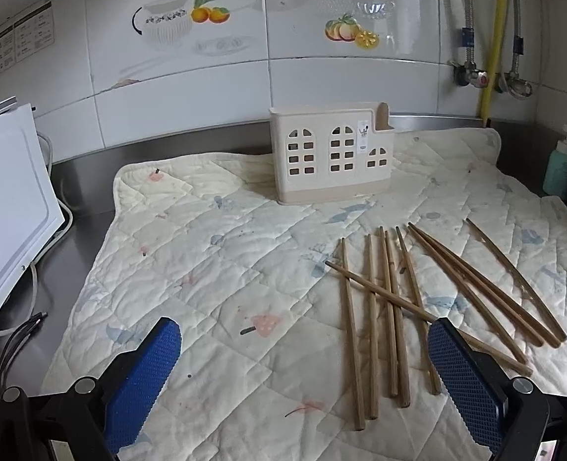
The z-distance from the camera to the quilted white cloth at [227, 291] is 31cm.
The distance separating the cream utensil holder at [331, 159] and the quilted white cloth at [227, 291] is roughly 25cm.
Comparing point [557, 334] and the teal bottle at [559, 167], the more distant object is the teal bottle at [559, 167].
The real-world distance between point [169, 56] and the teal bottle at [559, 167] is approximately 77cm.
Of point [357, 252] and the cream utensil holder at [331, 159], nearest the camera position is point [357, 252].
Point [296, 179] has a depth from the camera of 45cm.
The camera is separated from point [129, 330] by 27cm.
